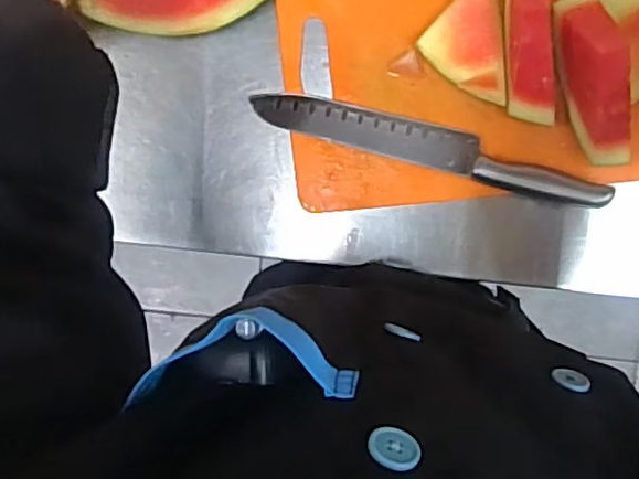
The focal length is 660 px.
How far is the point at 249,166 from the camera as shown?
527mm

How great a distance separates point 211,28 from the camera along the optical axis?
0.504 m

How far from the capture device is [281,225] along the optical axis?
52.4 cm

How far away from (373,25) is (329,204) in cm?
13.5

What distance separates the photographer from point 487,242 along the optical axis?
513 millimetres

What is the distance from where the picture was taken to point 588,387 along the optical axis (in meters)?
0.313

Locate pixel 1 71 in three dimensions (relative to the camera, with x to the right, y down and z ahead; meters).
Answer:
(-0.137, -0.072, 0.312)

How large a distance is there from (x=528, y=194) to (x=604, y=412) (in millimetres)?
225

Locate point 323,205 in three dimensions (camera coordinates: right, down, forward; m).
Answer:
(0.005, -0.025, 0.519)

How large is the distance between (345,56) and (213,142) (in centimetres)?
12.0

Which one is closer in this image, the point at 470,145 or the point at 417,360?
the point at 417,360

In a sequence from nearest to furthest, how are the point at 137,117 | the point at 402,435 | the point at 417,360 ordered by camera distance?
the point at 402,435 → the point at 417,360 → the point at 137,117

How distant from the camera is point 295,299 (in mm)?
329

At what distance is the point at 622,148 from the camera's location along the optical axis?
466 millimetres

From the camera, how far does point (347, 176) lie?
515 mm

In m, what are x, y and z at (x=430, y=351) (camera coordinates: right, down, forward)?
(0.055, 0.055, 0.318)

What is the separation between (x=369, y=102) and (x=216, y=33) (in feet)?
0.408

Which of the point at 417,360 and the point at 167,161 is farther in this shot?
the point at 167,161

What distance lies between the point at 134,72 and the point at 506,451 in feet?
1.333

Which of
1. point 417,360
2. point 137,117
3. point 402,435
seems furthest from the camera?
point 137,117

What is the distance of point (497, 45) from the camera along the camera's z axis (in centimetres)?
48.8

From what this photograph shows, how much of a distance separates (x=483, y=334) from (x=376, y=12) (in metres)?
0.270

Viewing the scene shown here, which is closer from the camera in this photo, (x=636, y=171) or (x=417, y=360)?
(x=417, y=360)
